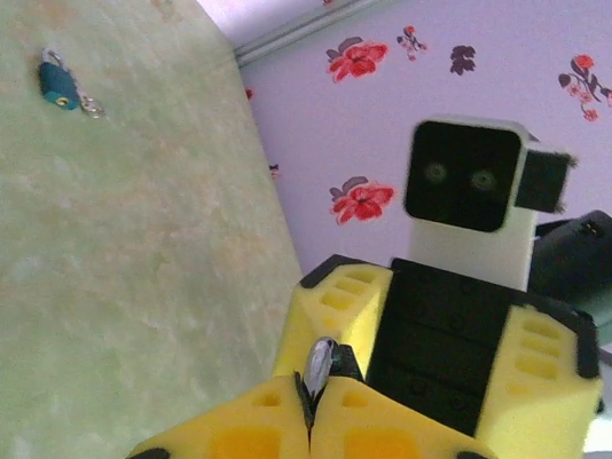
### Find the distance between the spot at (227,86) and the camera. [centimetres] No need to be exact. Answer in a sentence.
It's roughly 75 centimeters from the lens.

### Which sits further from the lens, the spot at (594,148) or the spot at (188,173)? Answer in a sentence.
The farther one is the spot at (594,148).

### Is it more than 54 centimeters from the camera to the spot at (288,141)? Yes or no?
Yes.

